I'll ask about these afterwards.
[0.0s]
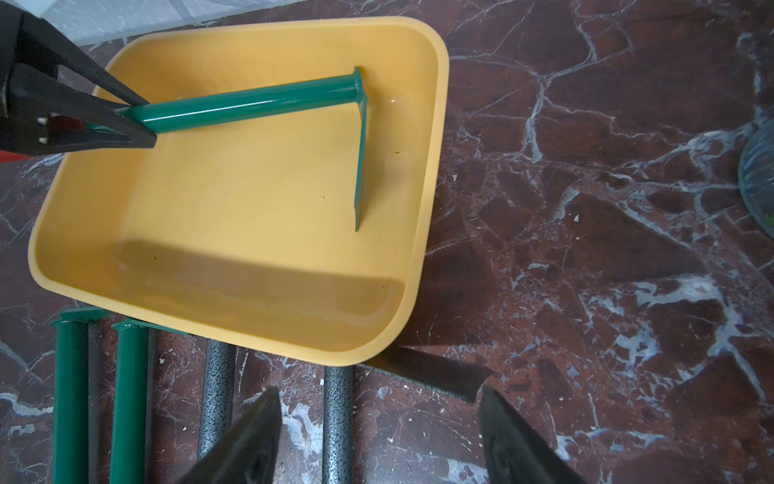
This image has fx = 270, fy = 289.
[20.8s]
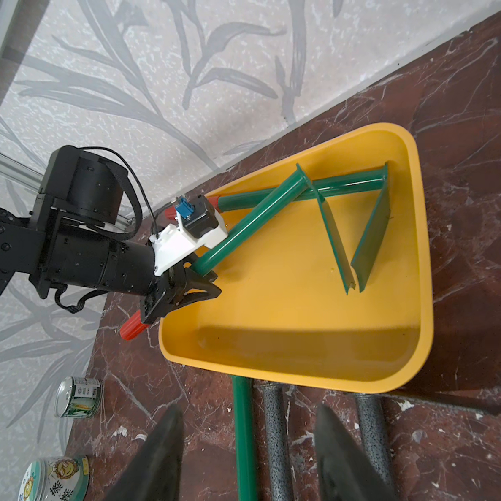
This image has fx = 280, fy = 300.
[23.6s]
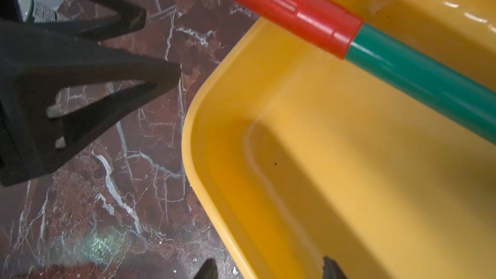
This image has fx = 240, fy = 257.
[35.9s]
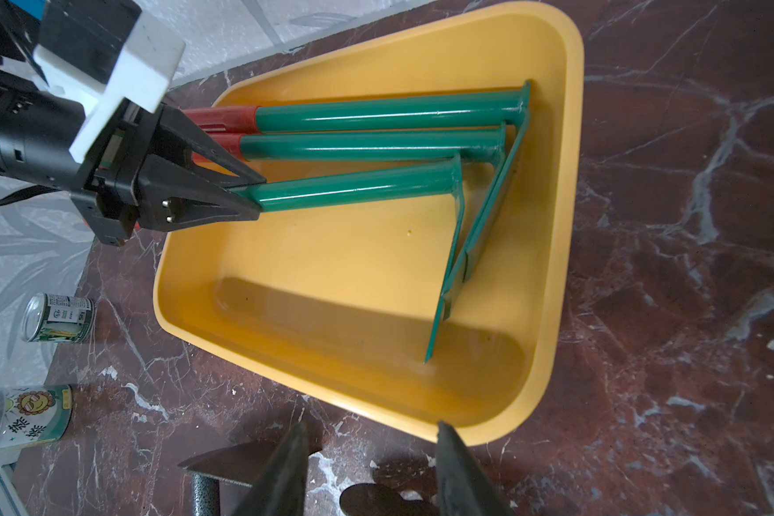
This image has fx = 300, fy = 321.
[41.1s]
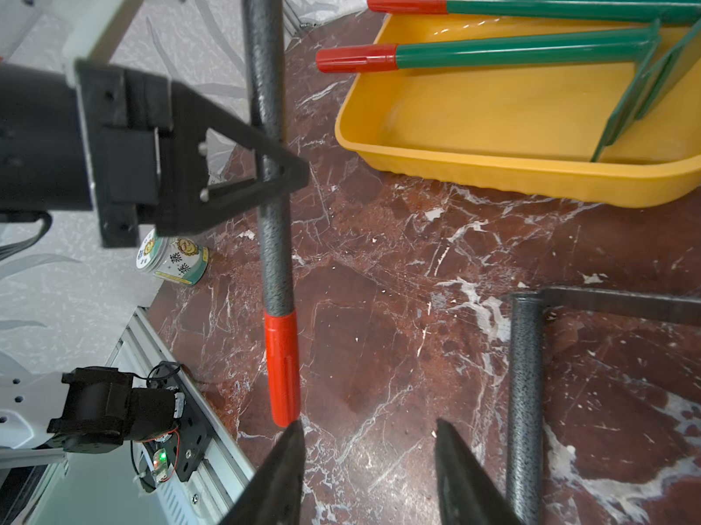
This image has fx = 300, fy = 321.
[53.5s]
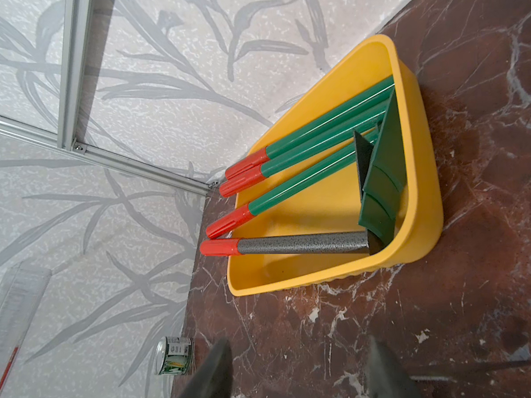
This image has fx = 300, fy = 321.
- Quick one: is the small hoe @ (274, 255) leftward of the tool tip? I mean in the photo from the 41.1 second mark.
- yes
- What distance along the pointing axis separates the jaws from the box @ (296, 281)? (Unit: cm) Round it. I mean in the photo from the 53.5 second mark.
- ~19 centimeters
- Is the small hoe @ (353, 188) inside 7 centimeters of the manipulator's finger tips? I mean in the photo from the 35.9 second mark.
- no
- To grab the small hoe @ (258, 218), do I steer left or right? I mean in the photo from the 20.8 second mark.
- right
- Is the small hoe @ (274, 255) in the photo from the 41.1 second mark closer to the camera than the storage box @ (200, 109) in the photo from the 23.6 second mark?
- no
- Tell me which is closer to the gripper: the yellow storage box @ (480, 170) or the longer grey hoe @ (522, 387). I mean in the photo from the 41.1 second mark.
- the longer grey hoe
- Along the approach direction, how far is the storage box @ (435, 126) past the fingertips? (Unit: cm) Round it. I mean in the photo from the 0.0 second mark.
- ~14 centimeters
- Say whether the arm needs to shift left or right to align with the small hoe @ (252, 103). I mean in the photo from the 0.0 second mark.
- left
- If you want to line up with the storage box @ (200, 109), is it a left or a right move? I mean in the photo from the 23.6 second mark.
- left
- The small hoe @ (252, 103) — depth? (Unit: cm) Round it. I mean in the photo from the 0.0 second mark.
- ~24 centimeters
